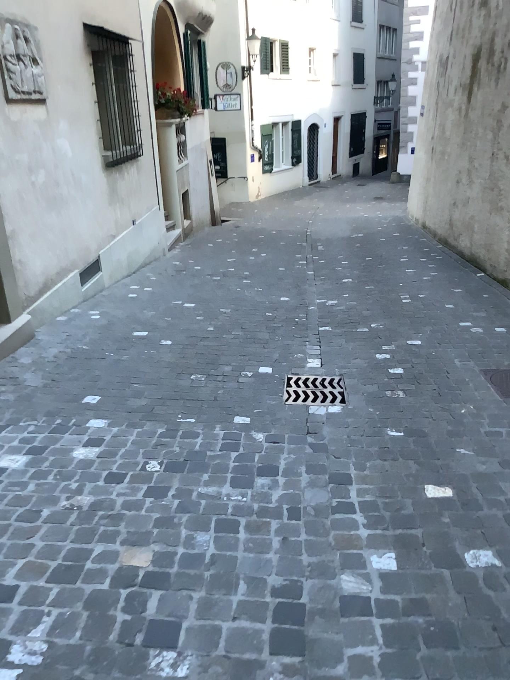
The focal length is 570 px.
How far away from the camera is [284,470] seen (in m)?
2.54

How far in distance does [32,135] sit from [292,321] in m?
2.65

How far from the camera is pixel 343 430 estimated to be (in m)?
2.94

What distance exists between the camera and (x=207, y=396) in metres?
3.41

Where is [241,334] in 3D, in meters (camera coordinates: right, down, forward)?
(-0.10, 0.02, 4.58)

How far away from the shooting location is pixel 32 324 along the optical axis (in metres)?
4.86

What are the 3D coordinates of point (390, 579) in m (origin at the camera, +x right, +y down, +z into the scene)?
(0.44, 0.80, 1.83)

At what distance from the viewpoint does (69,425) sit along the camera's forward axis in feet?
9.86

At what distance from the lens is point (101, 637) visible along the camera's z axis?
1615 mm

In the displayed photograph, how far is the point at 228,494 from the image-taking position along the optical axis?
2.34 metres

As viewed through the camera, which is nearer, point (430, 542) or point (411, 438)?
point (430, 542)

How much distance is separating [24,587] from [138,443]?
1.04 metres

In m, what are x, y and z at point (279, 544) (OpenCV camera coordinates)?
(0.09, 0.76, 2.03)

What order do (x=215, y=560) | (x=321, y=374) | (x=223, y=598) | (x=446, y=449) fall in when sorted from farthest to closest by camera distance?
(x=321, y=374) > (x=446, y=449) > (x=215, y=560) > (x=223, y=598)

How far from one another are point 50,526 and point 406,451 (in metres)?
1.59

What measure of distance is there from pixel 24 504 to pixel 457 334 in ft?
11.0

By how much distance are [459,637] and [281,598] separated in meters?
0.52

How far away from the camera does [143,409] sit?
3.21 meters

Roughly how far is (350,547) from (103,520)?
0.92 m

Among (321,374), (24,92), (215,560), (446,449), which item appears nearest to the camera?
(215,560)

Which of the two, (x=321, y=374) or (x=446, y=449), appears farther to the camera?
(x=321, y=374)

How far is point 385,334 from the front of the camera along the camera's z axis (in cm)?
452

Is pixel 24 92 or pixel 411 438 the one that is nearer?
pixel 411 438
